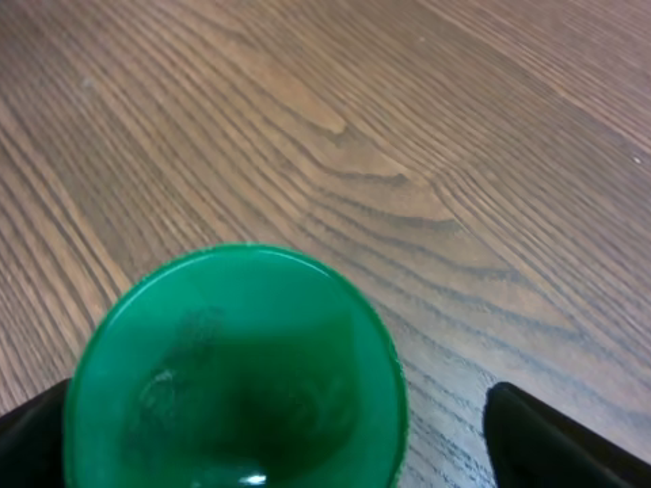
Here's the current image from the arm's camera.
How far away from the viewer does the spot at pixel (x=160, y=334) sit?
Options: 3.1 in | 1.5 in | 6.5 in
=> 3.1 in
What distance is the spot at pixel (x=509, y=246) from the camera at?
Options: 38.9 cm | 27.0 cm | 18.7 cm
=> 18.7 cm
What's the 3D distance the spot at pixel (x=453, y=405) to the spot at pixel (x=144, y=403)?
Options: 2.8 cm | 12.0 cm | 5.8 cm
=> 12.0 cm
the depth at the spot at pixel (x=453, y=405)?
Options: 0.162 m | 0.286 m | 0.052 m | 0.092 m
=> 0.162 m
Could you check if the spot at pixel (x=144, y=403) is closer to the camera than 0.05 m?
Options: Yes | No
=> No
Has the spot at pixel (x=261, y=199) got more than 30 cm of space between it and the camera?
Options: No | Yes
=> No
